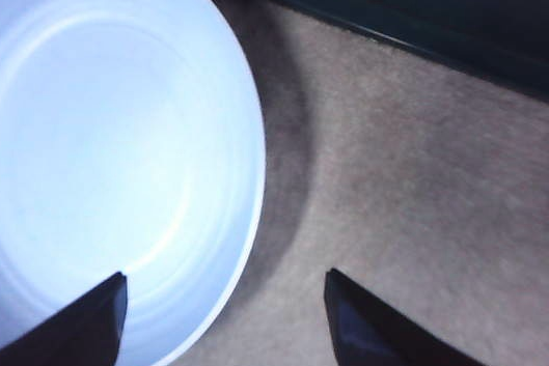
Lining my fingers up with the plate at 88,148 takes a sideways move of 2.8 inches to the left.
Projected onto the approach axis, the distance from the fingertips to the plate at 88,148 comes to 5.0 inches.
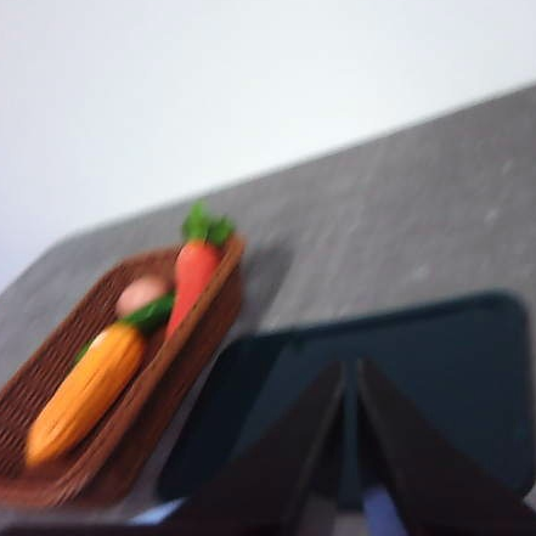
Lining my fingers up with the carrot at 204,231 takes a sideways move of 5.5 inches to the left.
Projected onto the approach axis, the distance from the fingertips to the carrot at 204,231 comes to 15.7 inches.
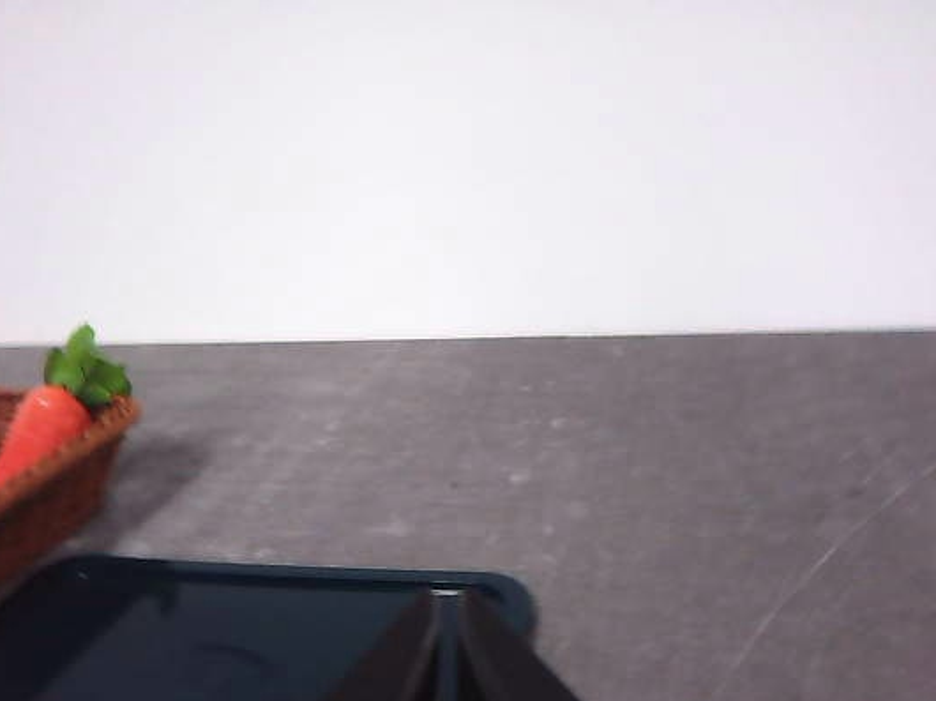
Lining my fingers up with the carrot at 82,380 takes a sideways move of 8.7 inches to the left.
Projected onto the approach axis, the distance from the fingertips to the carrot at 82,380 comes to 14.2 inches.
